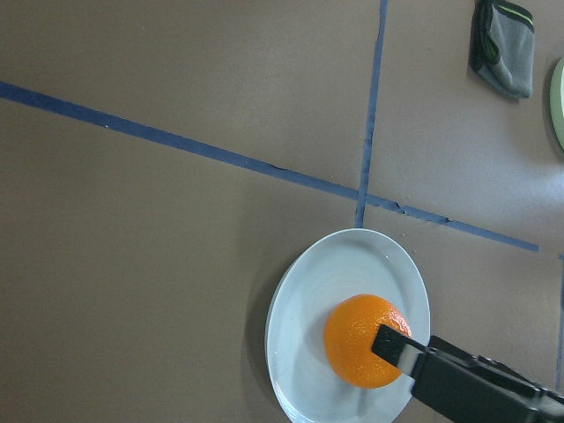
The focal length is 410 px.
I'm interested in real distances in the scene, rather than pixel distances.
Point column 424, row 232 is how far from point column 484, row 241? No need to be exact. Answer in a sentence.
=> From point column 484, row 241 to point column 424, row 232 it is 11 centimeters.
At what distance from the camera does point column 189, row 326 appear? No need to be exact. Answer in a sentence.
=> The estimated depth of point column 189, row 326 from the camera is 31 centimeters.
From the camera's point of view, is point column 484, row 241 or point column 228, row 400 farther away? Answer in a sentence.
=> Comparing how far point column 228, row 400 and point column 484, row 241 are from the camera, the farther is point column 484, row 241.
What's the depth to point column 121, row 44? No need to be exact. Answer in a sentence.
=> Measured from the camera, point column 121, row 44 is 29 centimeters away.
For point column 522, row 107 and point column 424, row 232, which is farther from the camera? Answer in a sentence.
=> Ranking point column 522, row 107 and point column 424, row 232 by depth, the farther comes out as point column 522, row 107.
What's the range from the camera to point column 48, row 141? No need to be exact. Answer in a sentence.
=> The distance from the camera to point column 48, row 141 is 27 centimeters.
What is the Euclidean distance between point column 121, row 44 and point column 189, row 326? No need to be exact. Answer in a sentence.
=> A string stretched from point column 121, row 44 to point column 189, row 326 would measure 21 centimeters.
